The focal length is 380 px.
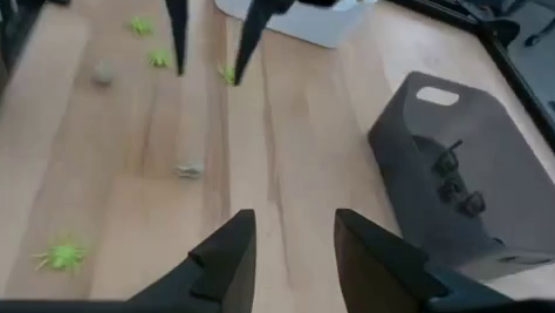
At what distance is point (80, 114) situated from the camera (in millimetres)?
303

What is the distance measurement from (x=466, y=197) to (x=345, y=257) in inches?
15.42

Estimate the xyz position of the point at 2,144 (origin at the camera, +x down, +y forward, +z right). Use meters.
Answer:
(-0.008, 0.261, -0.197)

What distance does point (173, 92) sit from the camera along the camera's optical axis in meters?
0.360

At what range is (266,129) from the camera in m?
0.382

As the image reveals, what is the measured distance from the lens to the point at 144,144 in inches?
12.26

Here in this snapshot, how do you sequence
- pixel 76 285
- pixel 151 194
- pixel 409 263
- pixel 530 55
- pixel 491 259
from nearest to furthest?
pixel 409 263 → pixel 76 285 → pixel 151 194 → pixel 491 259 → pixel 530 55

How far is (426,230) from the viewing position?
13.44 inches

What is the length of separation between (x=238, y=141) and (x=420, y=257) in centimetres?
29.1

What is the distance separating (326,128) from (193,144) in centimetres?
15.6

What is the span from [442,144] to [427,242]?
18.7cm

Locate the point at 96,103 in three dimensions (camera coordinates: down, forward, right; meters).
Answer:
(-0.045, 0.315, -0.153)

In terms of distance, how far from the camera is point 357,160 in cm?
41.4

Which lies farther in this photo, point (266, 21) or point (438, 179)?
point (438, 179)

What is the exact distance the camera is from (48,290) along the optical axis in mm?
222

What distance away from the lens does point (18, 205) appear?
24.3cm

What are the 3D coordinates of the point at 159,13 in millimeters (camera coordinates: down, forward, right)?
(-159, 418, -131)

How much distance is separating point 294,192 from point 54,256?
198mm

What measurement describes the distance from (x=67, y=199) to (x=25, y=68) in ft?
0.427

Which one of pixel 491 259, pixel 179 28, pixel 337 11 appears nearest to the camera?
pixel 179 28

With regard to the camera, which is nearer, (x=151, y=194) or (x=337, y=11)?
(x=151, y=194)

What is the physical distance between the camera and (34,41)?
326 mm

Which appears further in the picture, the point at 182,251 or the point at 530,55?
the point at 530,55
